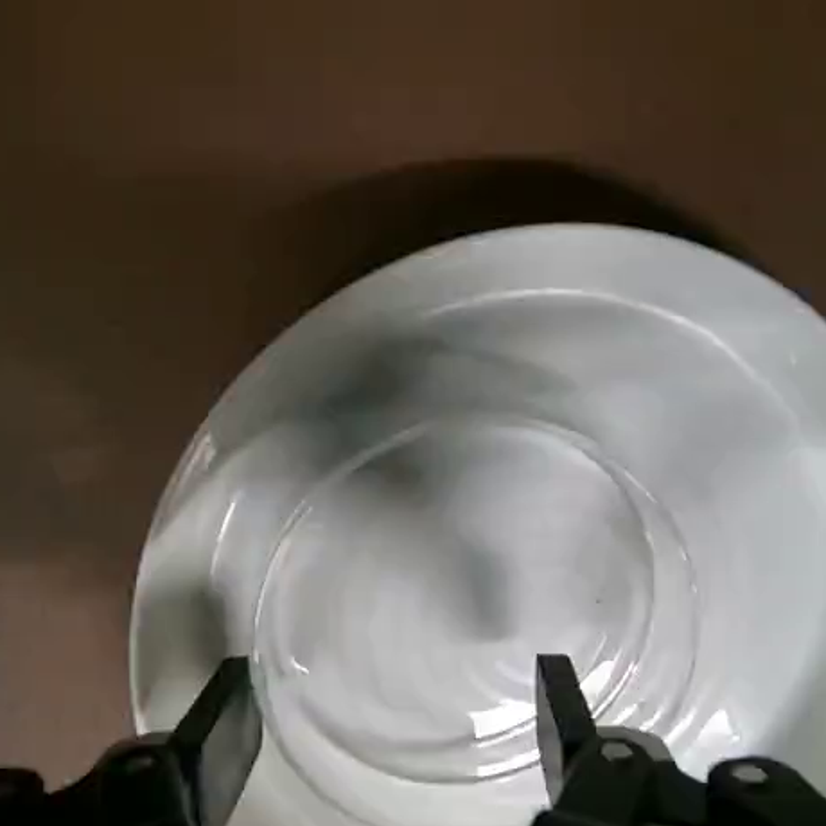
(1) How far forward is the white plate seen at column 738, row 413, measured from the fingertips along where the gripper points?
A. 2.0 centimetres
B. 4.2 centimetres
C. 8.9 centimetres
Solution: A
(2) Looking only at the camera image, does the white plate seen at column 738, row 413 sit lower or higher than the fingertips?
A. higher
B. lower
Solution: A
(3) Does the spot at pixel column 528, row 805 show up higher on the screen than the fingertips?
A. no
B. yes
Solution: A
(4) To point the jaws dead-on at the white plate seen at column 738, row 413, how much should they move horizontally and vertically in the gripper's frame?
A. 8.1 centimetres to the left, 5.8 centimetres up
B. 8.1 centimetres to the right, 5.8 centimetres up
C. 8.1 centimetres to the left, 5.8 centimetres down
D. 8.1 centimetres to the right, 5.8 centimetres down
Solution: B
